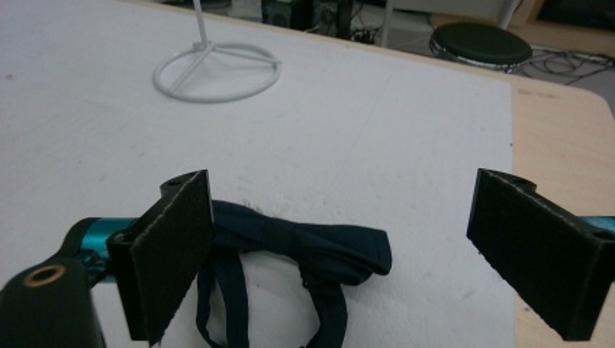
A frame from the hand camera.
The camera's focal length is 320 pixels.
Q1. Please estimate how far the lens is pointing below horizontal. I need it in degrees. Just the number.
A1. 44

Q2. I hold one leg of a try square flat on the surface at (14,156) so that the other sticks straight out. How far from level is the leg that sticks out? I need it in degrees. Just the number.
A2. 90

